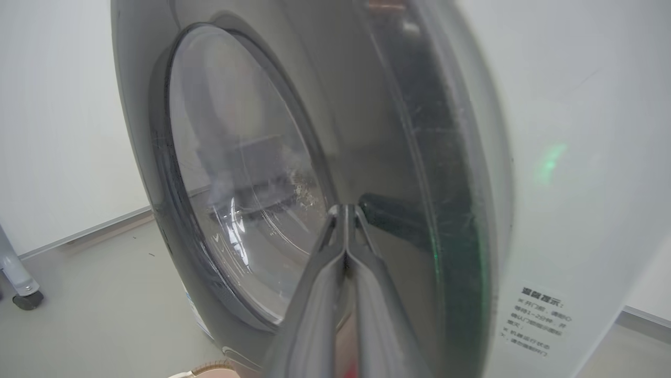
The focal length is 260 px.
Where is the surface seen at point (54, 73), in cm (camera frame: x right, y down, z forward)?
(-77.0, -31.6, 67.4)

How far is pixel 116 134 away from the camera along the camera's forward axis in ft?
2.78

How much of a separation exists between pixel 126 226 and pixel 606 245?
123.1cm

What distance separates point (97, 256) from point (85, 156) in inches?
12.53

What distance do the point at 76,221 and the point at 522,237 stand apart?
1176mm

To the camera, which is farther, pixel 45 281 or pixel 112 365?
pixel 45 281

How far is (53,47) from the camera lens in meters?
0.66

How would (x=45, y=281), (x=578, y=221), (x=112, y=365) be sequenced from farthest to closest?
(x=45, y=281), (x=112, y=365), (x=578, y=221)

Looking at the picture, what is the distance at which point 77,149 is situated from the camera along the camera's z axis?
77.4 cm

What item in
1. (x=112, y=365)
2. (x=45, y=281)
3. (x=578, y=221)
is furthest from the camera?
(x=45, y=281)

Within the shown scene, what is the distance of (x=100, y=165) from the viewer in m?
0.84

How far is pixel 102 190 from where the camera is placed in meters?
0.86

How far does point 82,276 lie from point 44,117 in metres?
0.46

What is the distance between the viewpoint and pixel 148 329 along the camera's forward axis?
1.937 ft

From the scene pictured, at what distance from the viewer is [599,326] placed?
0.11 meters

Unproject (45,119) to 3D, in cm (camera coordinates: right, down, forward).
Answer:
(-81.0, -19.3, 69.0)

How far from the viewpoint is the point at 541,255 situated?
11.8 cm

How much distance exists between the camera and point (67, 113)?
726 mm

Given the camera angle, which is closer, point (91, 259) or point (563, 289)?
point (563, 289)

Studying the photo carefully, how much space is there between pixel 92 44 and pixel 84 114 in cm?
20.6

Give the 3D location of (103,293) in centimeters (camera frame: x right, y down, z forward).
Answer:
(-61.4, 28.4, 67.2)

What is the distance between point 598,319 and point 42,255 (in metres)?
1.27

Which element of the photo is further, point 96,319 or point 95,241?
point 95,241
